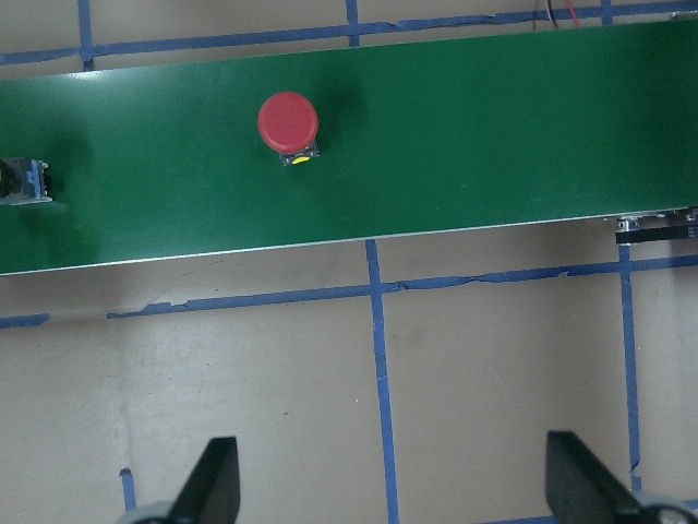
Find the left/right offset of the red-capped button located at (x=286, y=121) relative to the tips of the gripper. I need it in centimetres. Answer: left by 5.6 cm
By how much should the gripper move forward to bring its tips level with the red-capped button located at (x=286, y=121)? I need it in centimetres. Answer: approx. 19.5 cm
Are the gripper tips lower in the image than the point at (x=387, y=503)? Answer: no
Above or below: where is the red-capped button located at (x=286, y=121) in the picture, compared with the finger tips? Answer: above
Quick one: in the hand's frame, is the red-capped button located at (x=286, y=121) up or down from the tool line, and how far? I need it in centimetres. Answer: up by 13.1 cm
